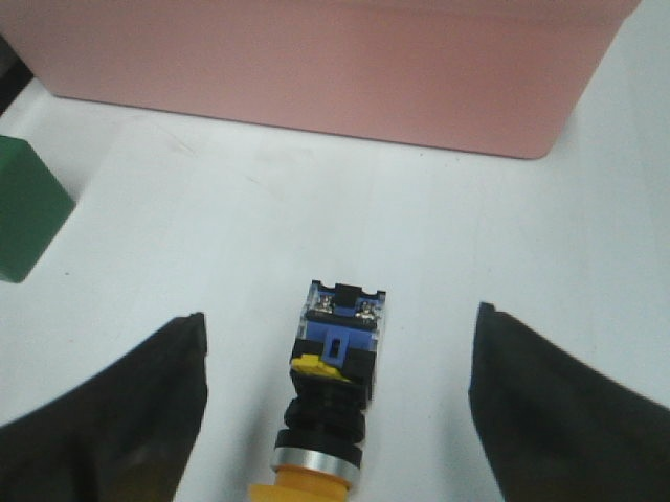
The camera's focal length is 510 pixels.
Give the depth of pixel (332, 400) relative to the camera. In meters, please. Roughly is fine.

0.17 m.

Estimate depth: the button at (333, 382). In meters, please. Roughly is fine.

0.17 m.

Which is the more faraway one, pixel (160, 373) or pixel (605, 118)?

Pixel (605, 118).

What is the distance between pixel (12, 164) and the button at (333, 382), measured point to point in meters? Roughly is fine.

0.17 m.

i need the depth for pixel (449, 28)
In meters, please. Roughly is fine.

0.21 m.

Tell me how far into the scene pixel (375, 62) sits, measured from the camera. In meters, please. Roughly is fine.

0.23 m.

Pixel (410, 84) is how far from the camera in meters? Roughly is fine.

0.24 m.

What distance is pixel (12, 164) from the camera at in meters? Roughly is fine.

0.22 m.

